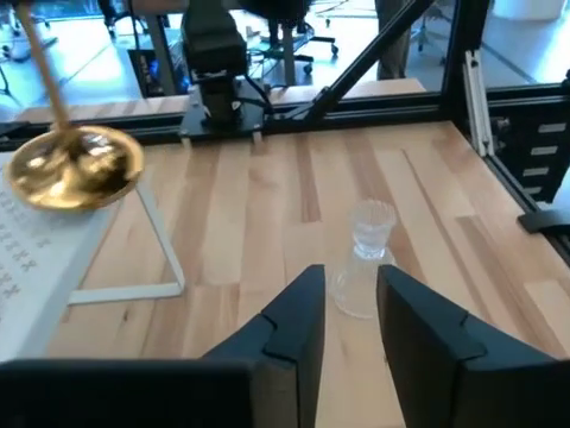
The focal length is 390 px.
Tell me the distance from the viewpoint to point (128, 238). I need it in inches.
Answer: About 18.2 in
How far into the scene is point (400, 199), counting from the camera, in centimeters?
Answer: About 46.9 cm
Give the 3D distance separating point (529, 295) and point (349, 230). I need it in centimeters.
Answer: About 19.0 cm
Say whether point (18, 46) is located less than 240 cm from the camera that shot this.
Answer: No
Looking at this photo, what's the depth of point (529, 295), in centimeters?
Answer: About 33.7 cm
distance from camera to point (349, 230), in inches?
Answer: About 17.1 in
